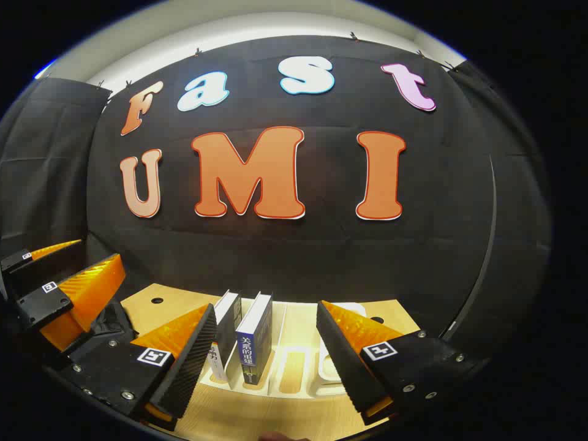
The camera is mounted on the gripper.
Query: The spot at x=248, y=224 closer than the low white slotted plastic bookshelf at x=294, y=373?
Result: no
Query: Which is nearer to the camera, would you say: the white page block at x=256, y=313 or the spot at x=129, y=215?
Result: white page block at x=256, y=313
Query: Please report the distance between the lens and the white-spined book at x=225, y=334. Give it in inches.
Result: 11.4
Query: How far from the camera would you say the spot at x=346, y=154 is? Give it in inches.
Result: 21.4
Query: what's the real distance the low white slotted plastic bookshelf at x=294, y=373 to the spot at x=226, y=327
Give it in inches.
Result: 9.2
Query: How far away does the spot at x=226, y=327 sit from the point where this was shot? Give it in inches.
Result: 11.7
